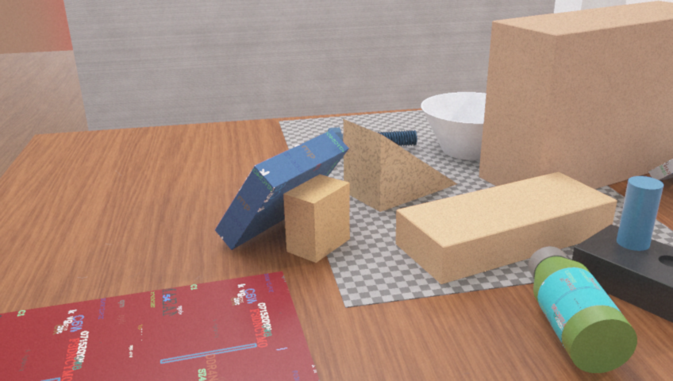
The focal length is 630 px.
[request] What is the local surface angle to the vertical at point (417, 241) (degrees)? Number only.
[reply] 0
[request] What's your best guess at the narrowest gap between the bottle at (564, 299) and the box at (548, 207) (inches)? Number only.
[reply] 1.2
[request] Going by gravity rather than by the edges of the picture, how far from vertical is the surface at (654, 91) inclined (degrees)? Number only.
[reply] 0
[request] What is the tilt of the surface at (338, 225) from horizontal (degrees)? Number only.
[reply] 90
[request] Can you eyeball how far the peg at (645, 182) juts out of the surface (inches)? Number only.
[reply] 2.1
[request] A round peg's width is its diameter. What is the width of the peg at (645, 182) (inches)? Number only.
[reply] 1.0
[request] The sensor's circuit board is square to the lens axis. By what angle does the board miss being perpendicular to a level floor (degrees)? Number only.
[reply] 25
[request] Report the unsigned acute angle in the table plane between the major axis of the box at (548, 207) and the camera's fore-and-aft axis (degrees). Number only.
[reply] 65
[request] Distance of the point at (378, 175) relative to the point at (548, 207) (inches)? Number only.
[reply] 6.2
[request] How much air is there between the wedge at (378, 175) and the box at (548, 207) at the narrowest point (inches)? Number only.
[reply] 2.5
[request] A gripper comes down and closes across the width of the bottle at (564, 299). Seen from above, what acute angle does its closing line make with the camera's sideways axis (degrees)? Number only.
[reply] 3
